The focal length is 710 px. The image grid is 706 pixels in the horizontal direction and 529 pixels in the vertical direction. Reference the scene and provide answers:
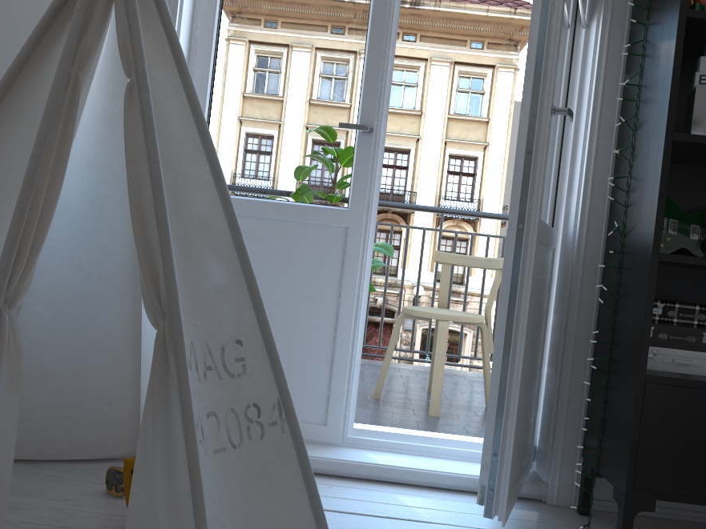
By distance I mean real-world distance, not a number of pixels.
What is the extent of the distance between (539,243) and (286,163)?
88 cm

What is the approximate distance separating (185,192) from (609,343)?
1230 mm

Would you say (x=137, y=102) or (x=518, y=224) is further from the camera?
(x=518, y=224)

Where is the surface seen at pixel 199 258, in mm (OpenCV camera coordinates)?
(-316, -12, 1462)

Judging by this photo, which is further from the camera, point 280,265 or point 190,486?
point 280,265

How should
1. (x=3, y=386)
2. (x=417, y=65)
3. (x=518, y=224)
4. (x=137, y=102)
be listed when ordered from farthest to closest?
1. (x=417, y=65)
2. (x=518, y=224)
3. (x=137, y=102)
4. (x=3, y=386)

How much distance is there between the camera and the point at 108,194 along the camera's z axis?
1.73 meters

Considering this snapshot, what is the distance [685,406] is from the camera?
1779 millimetres

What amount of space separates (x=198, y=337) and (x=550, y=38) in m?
1.10

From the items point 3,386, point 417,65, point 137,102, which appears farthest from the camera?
point 417,65

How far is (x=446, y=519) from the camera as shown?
1.92 m

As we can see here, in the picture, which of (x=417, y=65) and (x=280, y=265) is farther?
(x=417, y=65)

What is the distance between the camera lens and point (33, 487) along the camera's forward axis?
181cm

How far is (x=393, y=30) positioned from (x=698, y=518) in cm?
178

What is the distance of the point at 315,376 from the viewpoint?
2.31 metres

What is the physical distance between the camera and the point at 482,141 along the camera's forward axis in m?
24.5

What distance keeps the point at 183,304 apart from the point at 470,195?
2387cm

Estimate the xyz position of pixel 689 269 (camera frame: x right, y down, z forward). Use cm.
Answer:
(99, 1, 211)

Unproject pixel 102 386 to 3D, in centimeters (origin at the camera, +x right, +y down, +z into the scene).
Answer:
(-69, 34, 196)

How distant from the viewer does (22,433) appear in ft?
6.40

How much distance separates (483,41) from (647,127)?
24003 mm

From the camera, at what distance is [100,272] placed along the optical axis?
181cm

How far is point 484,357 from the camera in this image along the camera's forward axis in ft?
10.9
